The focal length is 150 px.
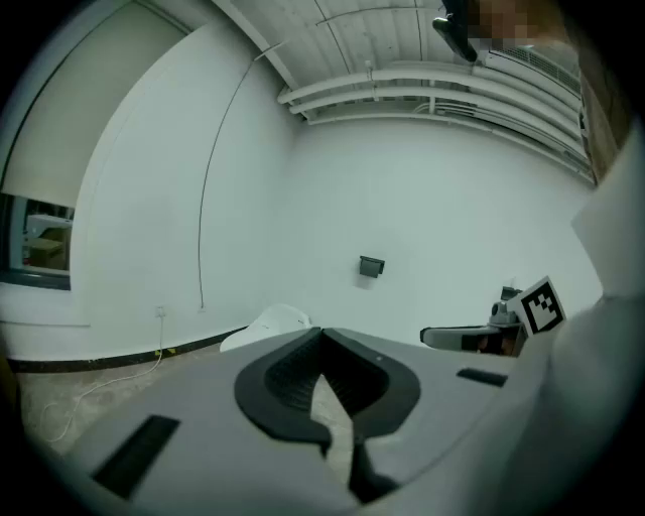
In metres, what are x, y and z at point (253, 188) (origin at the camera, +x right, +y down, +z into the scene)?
(-0.656, -0.637, 1.314)

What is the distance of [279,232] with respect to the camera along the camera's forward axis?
1.561 metres

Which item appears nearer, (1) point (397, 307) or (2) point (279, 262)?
(1) point (397, 307)

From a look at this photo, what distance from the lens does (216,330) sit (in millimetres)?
1183

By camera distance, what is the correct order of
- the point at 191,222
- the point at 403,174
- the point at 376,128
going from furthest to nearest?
the point at 376,128 > the point at 403,174 > the point at 191,222

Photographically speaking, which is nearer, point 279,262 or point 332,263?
point 332,263

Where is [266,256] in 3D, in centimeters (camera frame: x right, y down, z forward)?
(-60.5, 1.1, 159.8)

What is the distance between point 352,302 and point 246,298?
1081 mm

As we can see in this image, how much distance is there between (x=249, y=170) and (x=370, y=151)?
3.754 ft

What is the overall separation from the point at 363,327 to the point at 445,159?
155.7 cm

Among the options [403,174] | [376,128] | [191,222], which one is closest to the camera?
[191,222]

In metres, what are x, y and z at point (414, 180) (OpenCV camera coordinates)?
(0.754, -0.609, 1.054)

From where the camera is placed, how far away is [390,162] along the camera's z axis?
1.151 m

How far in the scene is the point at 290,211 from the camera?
1536 millimetres

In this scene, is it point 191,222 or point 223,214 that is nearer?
point 191,222

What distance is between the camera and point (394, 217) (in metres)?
1.100

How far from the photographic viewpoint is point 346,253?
4.050 ft

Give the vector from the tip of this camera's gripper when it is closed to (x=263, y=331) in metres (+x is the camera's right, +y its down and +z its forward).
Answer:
(-0.409, 0.466, 0.832)

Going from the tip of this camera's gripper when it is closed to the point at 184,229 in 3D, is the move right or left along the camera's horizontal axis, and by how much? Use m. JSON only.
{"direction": "left", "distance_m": 0.986}

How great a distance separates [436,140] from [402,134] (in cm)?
32.5

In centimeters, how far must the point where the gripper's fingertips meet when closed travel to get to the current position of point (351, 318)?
115.6

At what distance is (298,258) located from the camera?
55.97 inches

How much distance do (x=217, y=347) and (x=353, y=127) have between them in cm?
262.4

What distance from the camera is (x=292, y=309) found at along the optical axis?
1053 millimetres

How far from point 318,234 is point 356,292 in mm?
604

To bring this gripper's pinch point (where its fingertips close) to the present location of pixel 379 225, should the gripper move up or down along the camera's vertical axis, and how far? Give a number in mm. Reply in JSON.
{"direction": "up", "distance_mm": 293}

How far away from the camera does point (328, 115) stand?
4.686 feet
